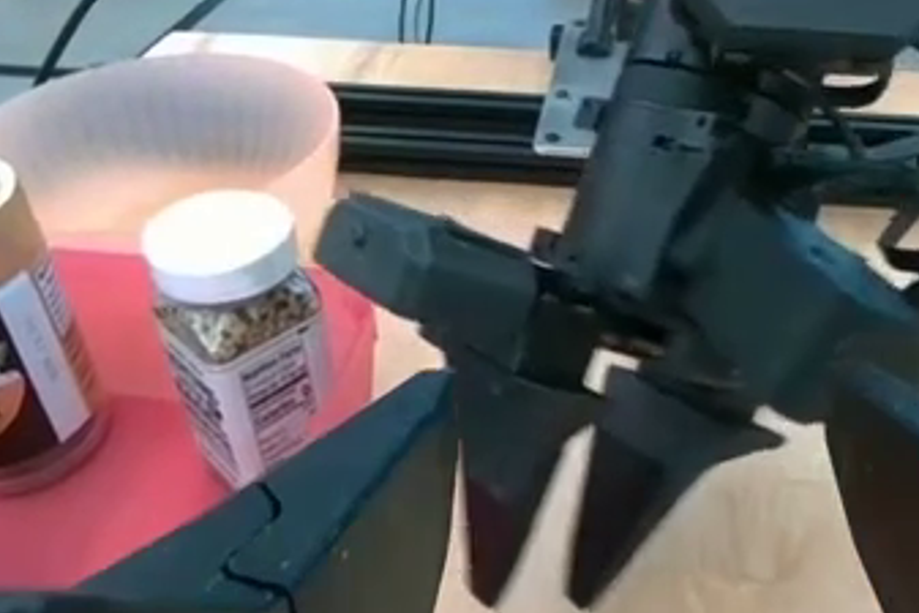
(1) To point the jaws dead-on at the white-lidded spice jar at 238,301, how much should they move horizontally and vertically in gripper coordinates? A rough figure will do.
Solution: Left by 10 cm / down by 5 cm
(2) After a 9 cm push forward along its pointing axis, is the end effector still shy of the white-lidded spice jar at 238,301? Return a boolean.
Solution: True
